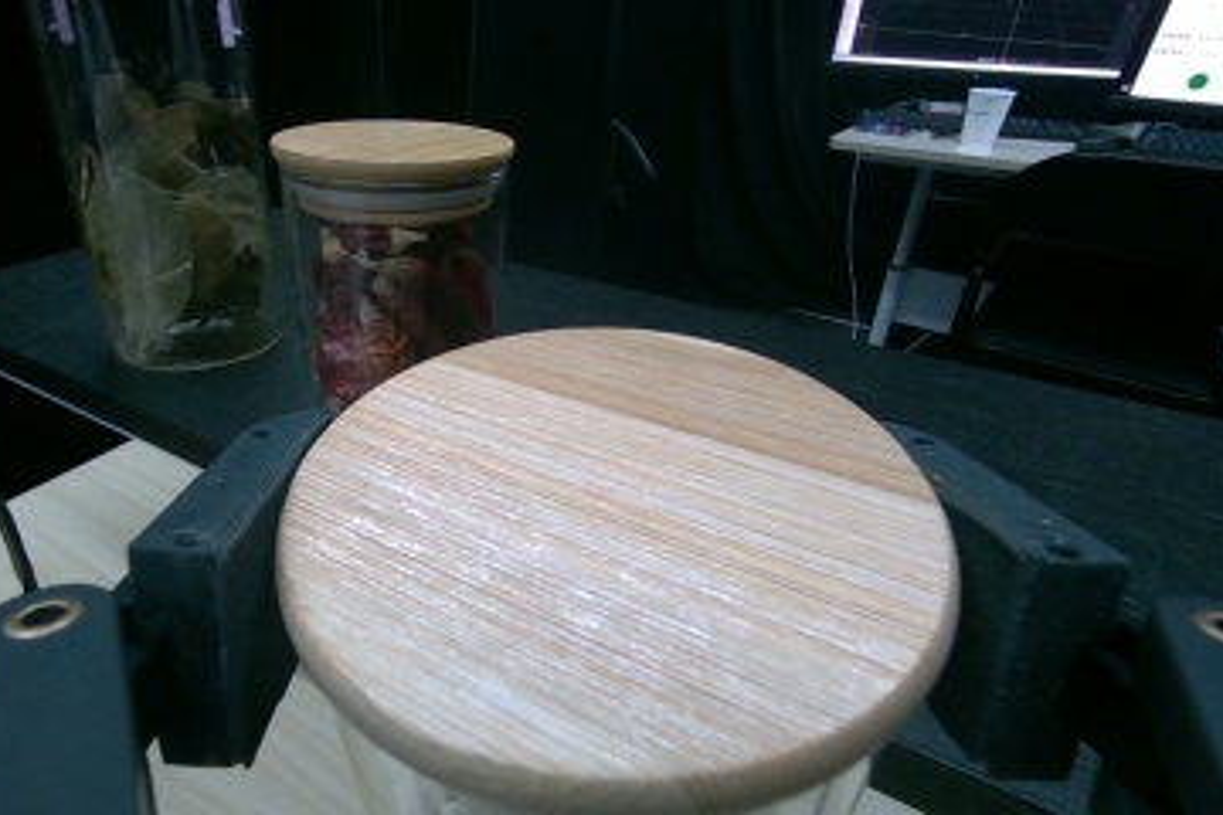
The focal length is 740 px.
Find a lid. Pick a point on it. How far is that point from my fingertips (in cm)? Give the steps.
Where the fingertips would meet: pixel (569, 449), depth: about 11.2 cm
Lid: pixel (616, 545), depth: about 6.0 cm
Forward = object depth - fingertip depth = 6.0 - 11.2 = -5.2 cm
Right of the fingertips: about 0.0 cm
Down from the fingertips: about 0.5 cm
Distance = sqrt(forward^2 + right^2 + down^2) = sqrt((-5.2)^2 + 0.0^2 + 0.5^2) = 5.2 cm
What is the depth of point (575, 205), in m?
1.733
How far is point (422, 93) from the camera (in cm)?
175.0
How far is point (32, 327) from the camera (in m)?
0.297
